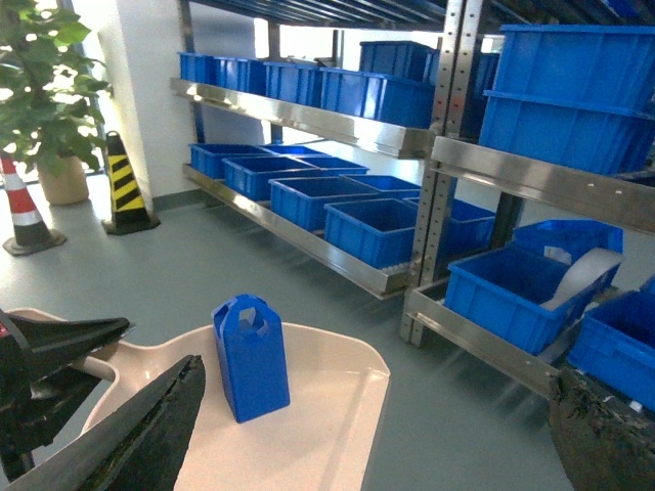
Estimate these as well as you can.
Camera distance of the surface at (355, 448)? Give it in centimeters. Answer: ~29 centimeters.
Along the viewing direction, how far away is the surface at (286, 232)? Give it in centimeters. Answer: ~202 centimeters.
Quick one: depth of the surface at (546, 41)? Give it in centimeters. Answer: ~96 centimeters.
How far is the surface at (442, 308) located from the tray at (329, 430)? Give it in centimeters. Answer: ~115 centimeters.
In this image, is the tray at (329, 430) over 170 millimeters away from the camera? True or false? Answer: True.
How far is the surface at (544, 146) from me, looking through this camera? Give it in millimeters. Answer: ~1023 millimeters.
